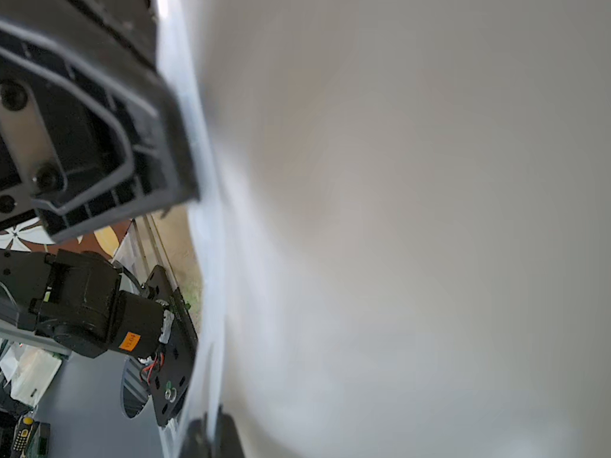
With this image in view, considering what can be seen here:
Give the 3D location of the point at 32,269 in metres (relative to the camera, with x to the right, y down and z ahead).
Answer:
(-0.259, 0.037, 0.331)

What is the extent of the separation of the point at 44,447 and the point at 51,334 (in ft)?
1.286

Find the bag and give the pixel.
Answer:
(501,229)

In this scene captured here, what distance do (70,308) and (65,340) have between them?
0.094 feet

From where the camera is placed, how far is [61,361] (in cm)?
67.1

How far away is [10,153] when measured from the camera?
0.093 meters

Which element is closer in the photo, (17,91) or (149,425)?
(17,91)

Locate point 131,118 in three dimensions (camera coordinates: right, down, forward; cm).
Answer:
(-2.8, -1.6, 5.8)

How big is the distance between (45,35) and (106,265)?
0.369 metres

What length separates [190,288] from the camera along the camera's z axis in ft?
1.486

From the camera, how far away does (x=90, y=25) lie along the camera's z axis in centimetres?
6.6

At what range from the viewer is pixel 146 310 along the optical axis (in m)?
0.420

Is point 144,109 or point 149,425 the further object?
point 149,425

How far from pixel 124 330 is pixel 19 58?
37.8cm

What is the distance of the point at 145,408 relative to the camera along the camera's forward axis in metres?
0.423

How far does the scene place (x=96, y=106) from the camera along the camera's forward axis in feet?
0.205

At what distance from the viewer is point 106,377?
52.0 centimetres
